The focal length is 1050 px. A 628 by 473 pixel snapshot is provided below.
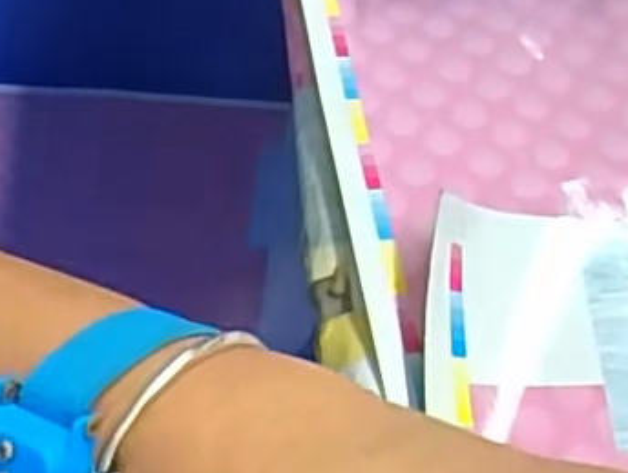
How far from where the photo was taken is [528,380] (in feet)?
1.007

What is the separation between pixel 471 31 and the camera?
38.6 centimetres

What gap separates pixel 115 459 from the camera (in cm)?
22.6

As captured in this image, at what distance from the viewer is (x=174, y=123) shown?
95.7 cm

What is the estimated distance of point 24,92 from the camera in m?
0.963

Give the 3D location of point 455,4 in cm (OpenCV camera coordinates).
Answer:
(5.4, -8.9, 39.6)

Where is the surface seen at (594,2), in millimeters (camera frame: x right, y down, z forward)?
(108, -90, 395)

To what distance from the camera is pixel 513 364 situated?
30.8cm

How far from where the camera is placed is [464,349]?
30.8 cm

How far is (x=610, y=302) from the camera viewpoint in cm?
32.1

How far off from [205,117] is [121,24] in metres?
0.112

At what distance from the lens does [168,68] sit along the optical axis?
925 mm

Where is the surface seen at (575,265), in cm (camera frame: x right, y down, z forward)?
(8.1, 0.9, 32.6)
